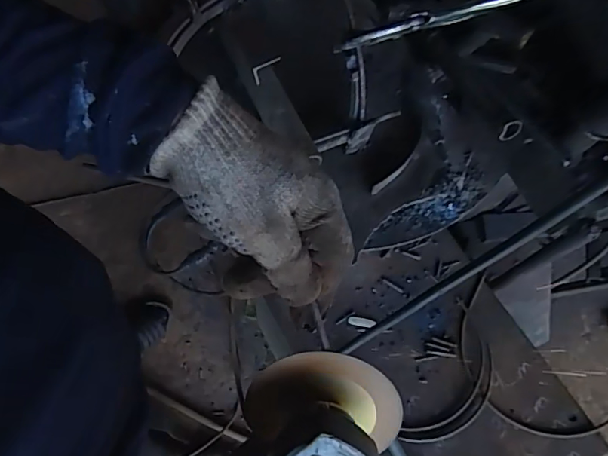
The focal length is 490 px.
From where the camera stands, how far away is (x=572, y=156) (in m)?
0.57

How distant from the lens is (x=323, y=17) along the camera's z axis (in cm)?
58.7

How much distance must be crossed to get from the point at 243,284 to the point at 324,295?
0.165 ft

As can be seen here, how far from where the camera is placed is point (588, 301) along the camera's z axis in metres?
1.39

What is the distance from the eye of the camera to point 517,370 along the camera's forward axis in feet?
2.48

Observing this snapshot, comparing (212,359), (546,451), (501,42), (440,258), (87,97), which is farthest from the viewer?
(212,359)

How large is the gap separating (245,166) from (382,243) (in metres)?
0.27

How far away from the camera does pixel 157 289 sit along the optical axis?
125.8 centimetres

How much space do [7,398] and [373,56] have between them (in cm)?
48.6

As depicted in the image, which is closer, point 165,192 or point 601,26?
point 601,26

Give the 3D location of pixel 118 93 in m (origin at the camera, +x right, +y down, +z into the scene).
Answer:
(-0.096, -0.070, 0.246)

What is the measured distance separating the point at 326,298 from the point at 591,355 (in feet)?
4.25

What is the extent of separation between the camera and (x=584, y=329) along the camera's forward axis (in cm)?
136.7

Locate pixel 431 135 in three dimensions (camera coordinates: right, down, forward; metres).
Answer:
(0.127, -0.094, 0.525)

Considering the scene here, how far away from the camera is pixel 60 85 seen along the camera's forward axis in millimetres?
251

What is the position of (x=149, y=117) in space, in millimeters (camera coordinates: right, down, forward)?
(-81, -58, 251)

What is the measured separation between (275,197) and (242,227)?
0.02 metres

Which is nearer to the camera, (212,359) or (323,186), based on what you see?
(323,186)

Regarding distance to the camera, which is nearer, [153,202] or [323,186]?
[323,186]

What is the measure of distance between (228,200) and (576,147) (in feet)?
1.49

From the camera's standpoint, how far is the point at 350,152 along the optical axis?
19.98 inches

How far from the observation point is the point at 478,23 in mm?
597

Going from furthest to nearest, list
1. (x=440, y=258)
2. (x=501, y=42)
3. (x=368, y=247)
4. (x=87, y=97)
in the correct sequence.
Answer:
(x=440, y=258) → (x=501, y=42) → (x=368, y=247) → (x=87, y=97)
